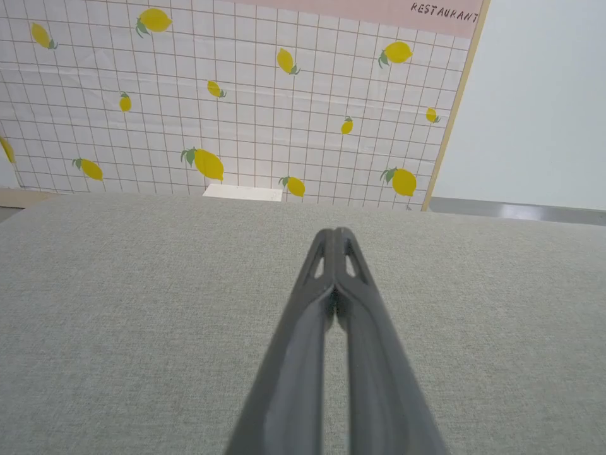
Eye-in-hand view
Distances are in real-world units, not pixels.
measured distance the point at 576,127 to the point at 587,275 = 104.9 cm
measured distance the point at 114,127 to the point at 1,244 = 65.5 cm
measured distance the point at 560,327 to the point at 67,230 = 51.5 cm
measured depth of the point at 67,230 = 35.8 cm
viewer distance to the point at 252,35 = 75.2 cm
